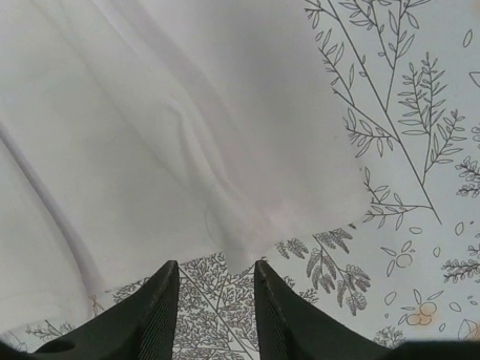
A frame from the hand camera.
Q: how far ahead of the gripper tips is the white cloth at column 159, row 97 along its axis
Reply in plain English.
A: The fingertips would draw even with the white cloth at column 159, row 97 after a forward move of 6.3 centimeters.
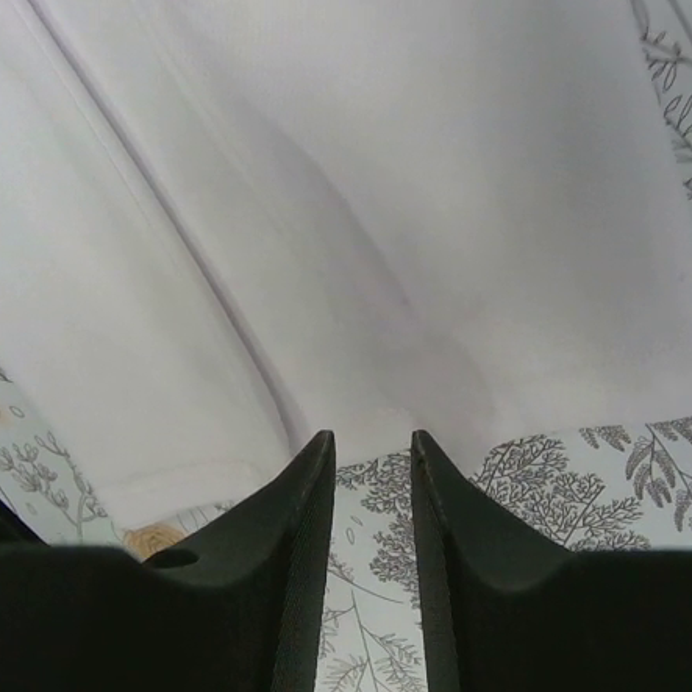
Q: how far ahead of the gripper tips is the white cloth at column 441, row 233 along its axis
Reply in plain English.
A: The fingertips would draw even with the white cloth at column 441, row 233 after a forward move of 5.5 centimeters.
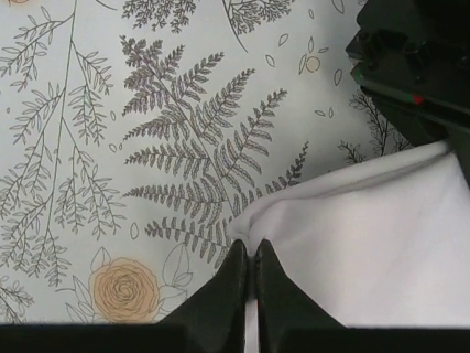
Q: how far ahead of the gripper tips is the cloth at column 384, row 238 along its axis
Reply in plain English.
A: The fingertips would draw even with the cloth at column 384, row 238 after a forward move of 3.1 centimeters.
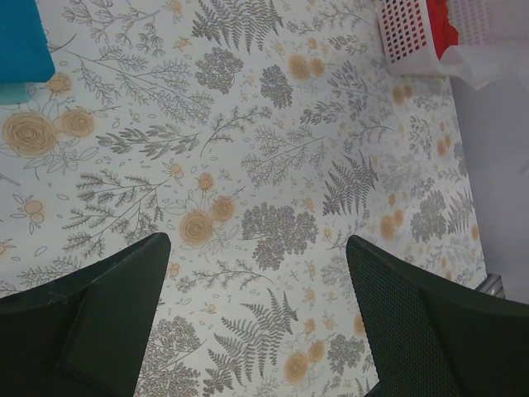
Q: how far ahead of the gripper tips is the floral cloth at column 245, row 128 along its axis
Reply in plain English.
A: The fingertips would draw even with the floral cloth at column 245, row 128 after a forward move of 25.8 centimeters.
